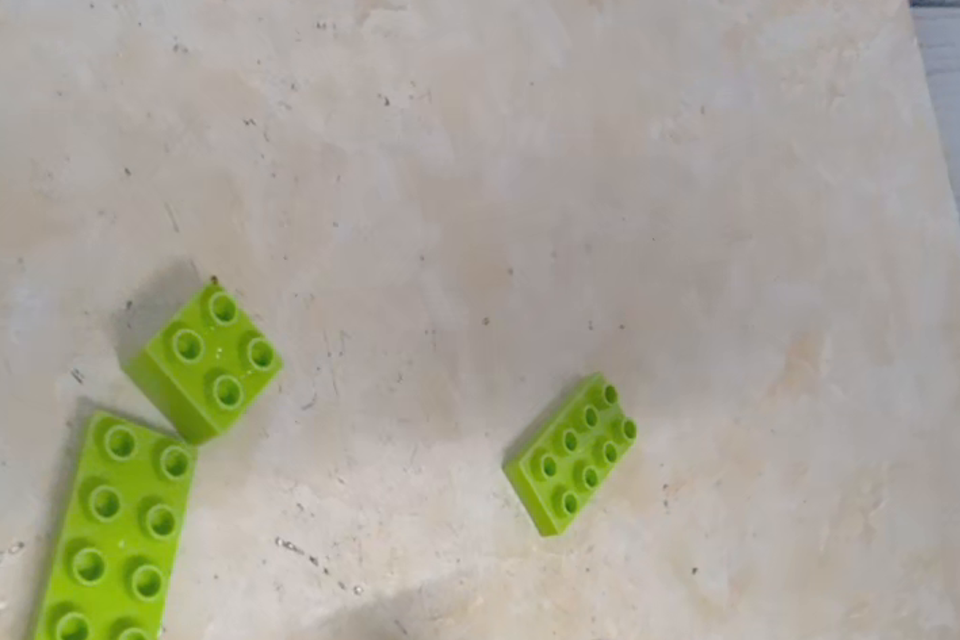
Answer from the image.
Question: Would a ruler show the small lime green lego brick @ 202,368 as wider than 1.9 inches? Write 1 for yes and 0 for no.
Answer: 0

